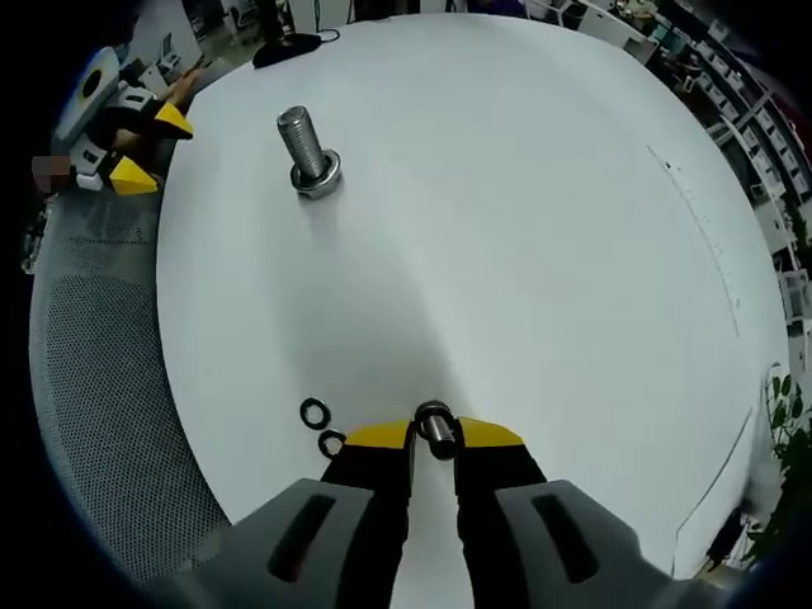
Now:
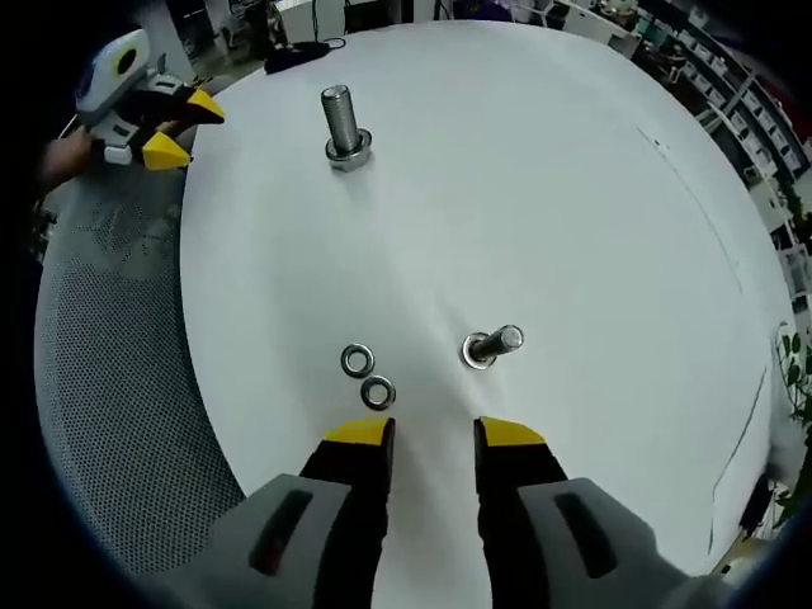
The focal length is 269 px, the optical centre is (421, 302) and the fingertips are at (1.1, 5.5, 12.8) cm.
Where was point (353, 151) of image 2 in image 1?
[319, 179]
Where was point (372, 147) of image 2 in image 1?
[342, 170]
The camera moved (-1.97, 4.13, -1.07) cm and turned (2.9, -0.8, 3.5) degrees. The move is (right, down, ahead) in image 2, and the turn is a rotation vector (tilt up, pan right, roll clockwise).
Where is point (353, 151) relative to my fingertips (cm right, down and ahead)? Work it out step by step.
In image 1: (319, 179)
Lens distortion: too large to triangulate
Depth by eye ≈ 17.0 cm
Right of the camera ≈ -5.0 cm
Down from the camera ≈ -11.1 cm
Offset = (right, down, depth) - fingertips = (-5.0, -11.1, 17.0) - (1.1, 5.5, 12.8) = (-6.1, -16.6, 4.2) cm
Is that point where the fingertips would close? no
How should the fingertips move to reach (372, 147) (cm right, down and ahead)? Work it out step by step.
In image 1: (342, 170)
Lens distortion: too large to triangulate
Depth by eye ≈ 19.3 cm
Right of the camera ≈ -4.0 cm
Down from the camera ≈ -12.8 cm
Offset = (right, down, depth) - fingertips = (-4.0, -12.8, 19.3) - (1.1, 5.5, 12.8) = (-5.1, -18.3, 6.5) cm
Is that point where the fingertips would close? no
